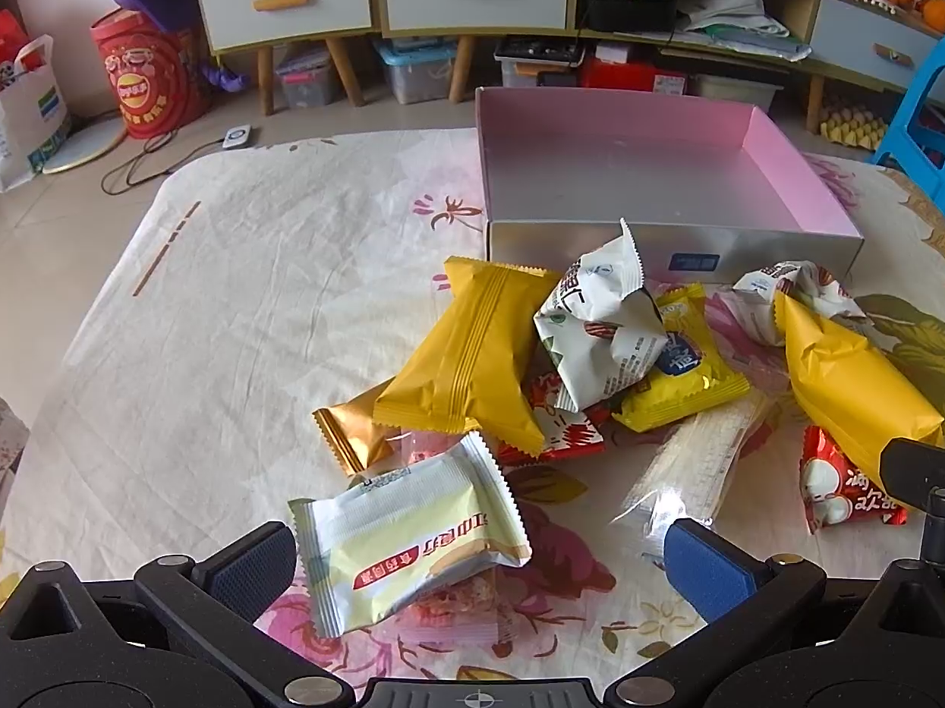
Q: If a box is put right beside the pale cream-and-silver wafer packet seen at (x=415, y=529) on its right-hand side in the picture, is it horizontally closer to the red pack seen at (x=837, y=495) than the pale cream-and-silver wafer packet seen at (x=415, y=529) is?
A: yes
Q: If the photo were cut along a vertical line running between the pale cream-and-silver wafer packet seen at (x=415, y=529) and the red pack seen at (x=837, y=495), which piece would hold the red pack seen at (x=837, y=495), the right or left one?
A: right
Q: If the pink box seen at (x=715, y=193) must end up exactly halfway across the photo, which way does it travel, right or left?
A: left
Q: If the big yellow packet seen at (x=462, y=379) were packed so it is in the same image column as the small yellow pack seen at (x=690, y=379), would that mean pushing it left?
A: no
Q: If this image loads line by line from the top down, which of the small yellow pack seen at (x=690, y=379) or the pale cream-and-silver wafer packet seen at (x=415, y=529) appears on screen first?
A: the small yellow pack
